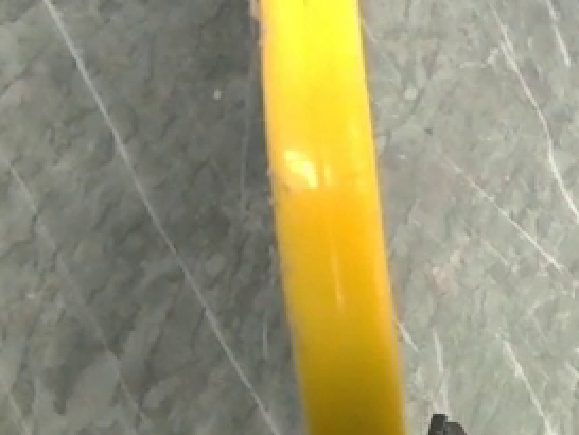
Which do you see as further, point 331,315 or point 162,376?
point 162,376

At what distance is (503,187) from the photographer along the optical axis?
0.45 m

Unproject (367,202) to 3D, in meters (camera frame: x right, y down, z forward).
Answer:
(0.006, -0.001, 0.067)

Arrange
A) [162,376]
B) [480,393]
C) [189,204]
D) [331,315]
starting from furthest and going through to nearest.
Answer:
[480,393] > [189,204] > [162,376] > [331,315]

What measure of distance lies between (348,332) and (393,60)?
0.39 meters

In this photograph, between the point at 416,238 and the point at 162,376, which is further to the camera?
the point at 416,238

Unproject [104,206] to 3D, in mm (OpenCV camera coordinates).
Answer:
(-64, -3, 344)

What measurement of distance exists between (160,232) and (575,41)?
293 mm

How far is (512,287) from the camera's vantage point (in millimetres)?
424

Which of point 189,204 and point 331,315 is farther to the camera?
point 189,204

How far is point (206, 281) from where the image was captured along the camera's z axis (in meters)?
0.35

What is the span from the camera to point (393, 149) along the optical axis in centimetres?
42.2

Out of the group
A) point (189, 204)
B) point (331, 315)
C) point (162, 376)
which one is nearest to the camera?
point (331, 315)

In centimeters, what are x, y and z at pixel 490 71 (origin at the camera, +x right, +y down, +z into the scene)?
(10.5, -7.6, 47.6)

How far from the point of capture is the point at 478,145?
1.476ft

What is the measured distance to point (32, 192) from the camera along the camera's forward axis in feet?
1.10

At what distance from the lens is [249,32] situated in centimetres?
40.8

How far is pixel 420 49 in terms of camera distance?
1.500 feet

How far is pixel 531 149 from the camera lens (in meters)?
0.47

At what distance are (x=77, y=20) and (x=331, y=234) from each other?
0.32 meters

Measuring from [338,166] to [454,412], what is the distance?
33.2 cm

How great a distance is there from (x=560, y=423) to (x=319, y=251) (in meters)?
0.37
